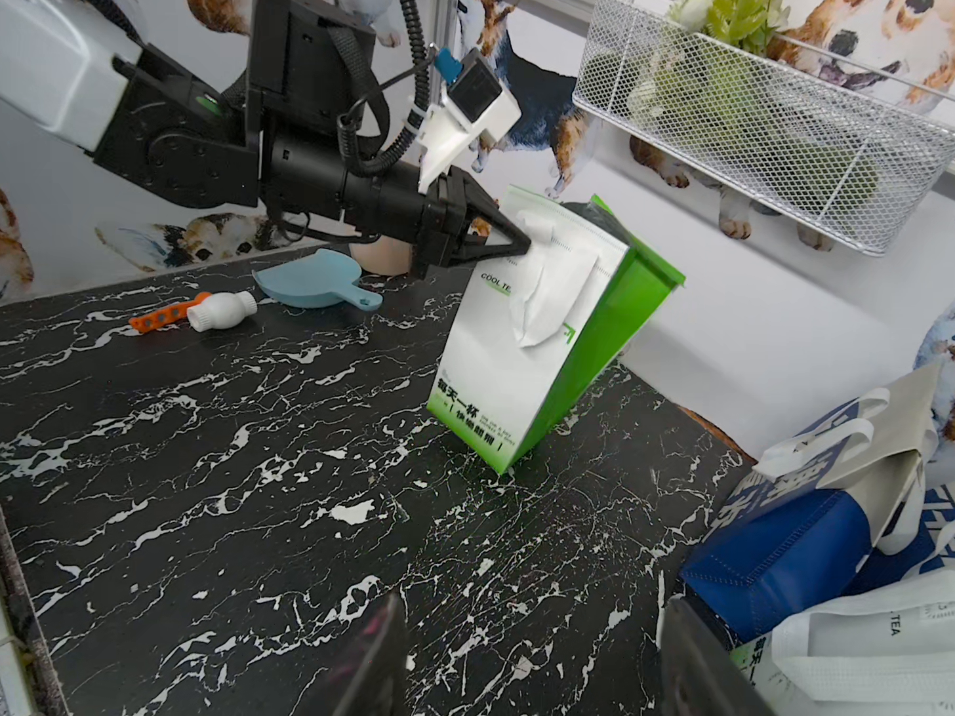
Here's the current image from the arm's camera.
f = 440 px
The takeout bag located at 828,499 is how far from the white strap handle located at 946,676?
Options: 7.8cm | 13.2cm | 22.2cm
13.2cm
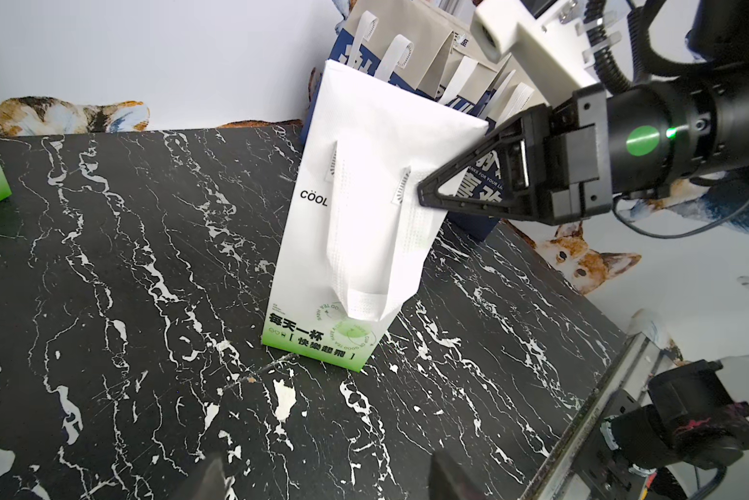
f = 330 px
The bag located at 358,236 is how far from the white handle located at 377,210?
2.5cm
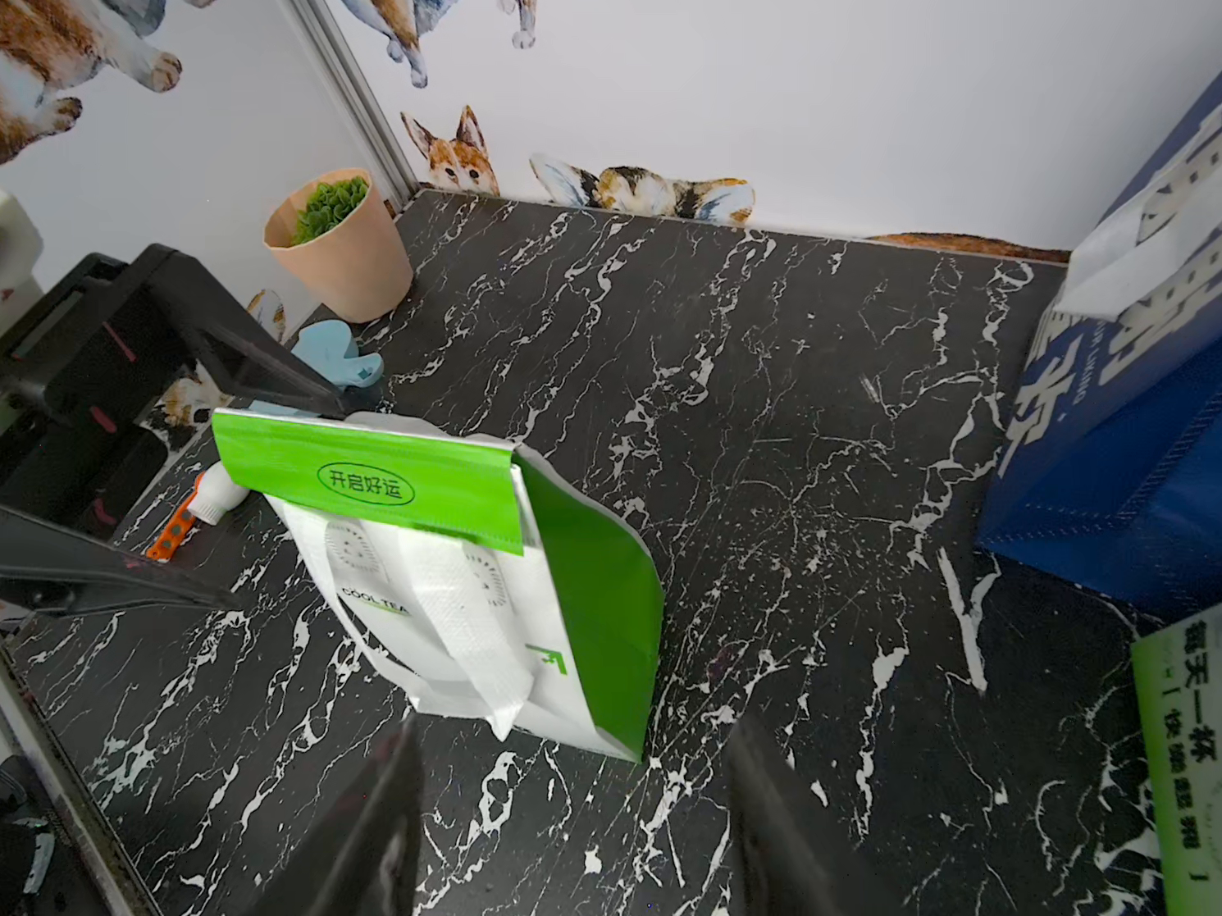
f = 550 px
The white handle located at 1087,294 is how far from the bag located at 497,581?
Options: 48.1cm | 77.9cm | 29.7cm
29.7cm
